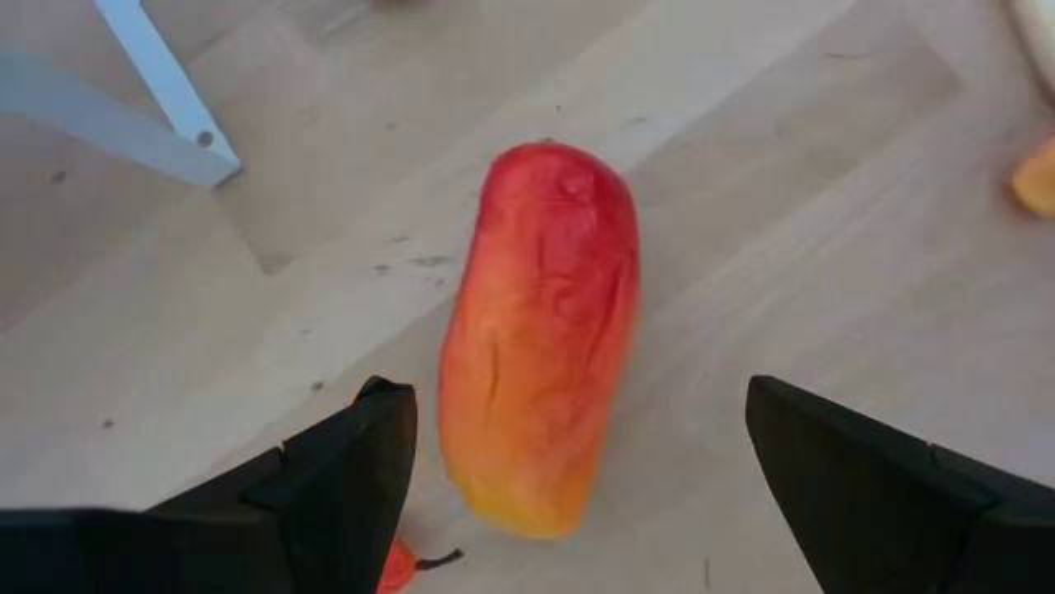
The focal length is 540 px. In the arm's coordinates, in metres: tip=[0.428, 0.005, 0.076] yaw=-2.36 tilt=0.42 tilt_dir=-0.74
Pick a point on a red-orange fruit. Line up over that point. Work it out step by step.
Red-orange fruit: at (539, 335)
Spot straight below the gripper: (572, 382)
Gap right in the image ≈ -0.009 m
Gap up in the image ≈ 0.013 m
Image right, in the arm's axes = (cos(yaw), sin(yaw)) = (cos(-2.36), sin(-2.36)) = (-0.710, -0.704)
Image up, in the arm's axes = (-sin(yaw), cos(yaw)) = (0.704, -0.710)
Move = gap right · image right + gap up · image up = -0.009 · (-0.710, -0.704) + 0.013 · (0.704, -0.710) = (0.016, -0.003) m
Target = tip + move = (0.428, 0.005) + (0.016, -0.003) = (0.444, 0.002) m
Distance to move = √(0.016² + (-0.003)²) = 0.016 m
Lined up before moving (within 0.02 m)? 0.016 < 0.02, so yes
